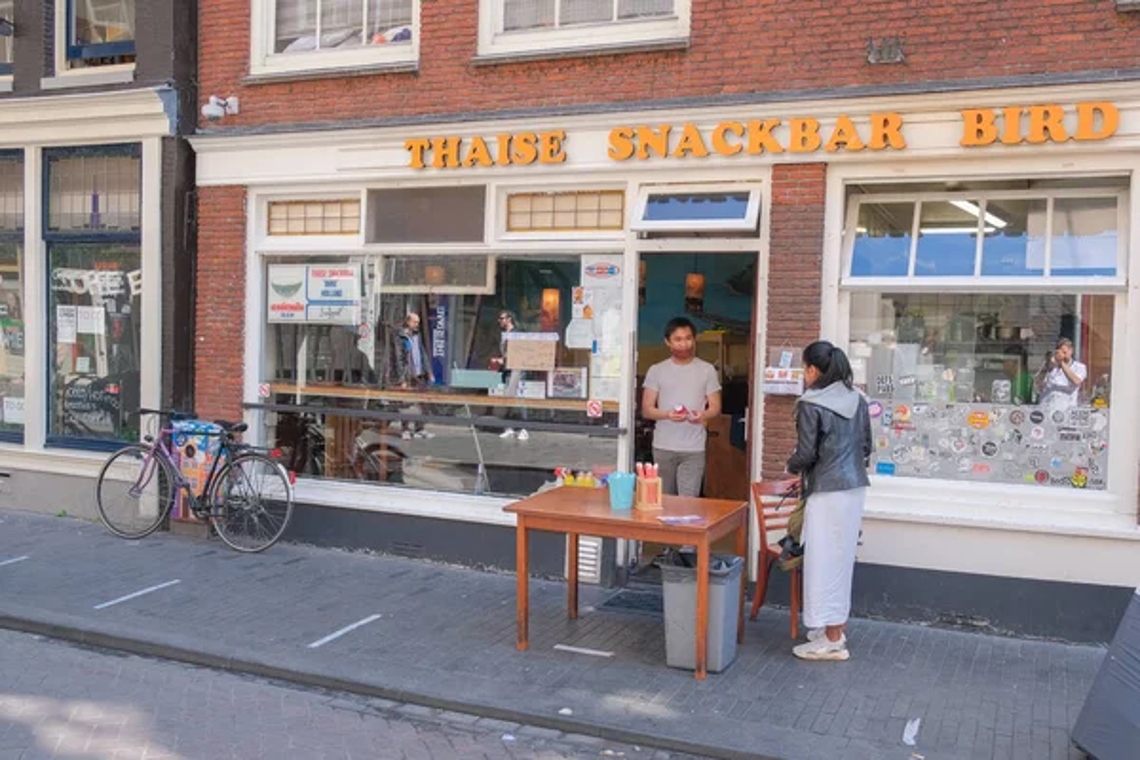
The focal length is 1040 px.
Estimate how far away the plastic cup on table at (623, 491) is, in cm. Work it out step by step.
Edge pixels: (621, 471), (621, 511)
Real size ≈ 25.2 cm
Apparent size = 511 − 471 = 40 px
Distance from the camera = focal length × real size ÷ apparent size = 1040 × 25.2 ÷ 40 = 655.2 cm
